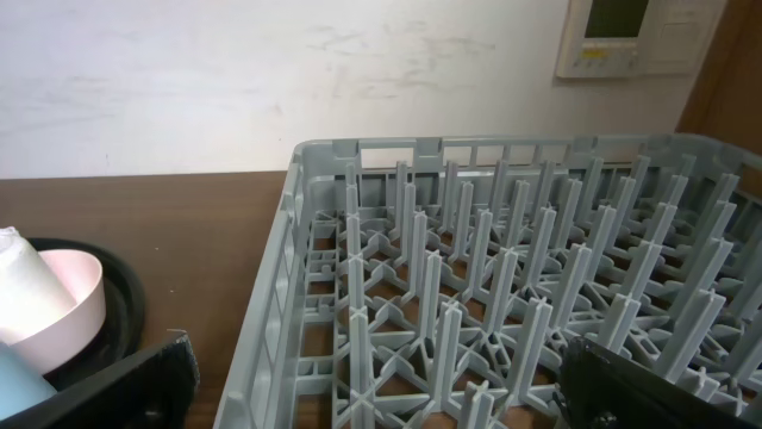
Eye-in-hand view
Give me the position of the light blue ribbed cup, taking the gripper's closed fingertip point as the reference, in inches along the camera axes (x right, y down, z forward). (-9.1, 3.1, 6.2)
